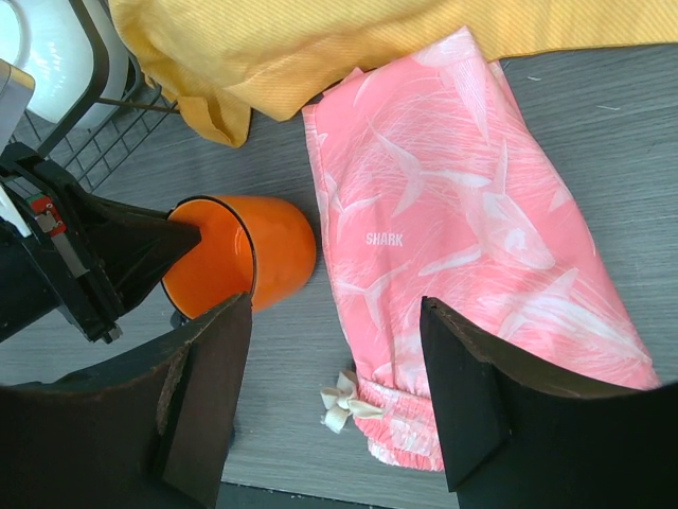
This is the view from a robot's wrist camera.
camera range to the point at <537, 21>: 9.5 inches.
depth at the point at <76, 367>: 18.5 inches.
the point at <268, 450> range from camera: 15.1 inches.
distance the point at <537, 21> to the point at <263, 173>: 8.6 inches.
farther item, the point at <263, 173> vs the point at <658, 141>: The point at <263, 173>.
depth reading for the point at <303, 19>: 9.3 inches.
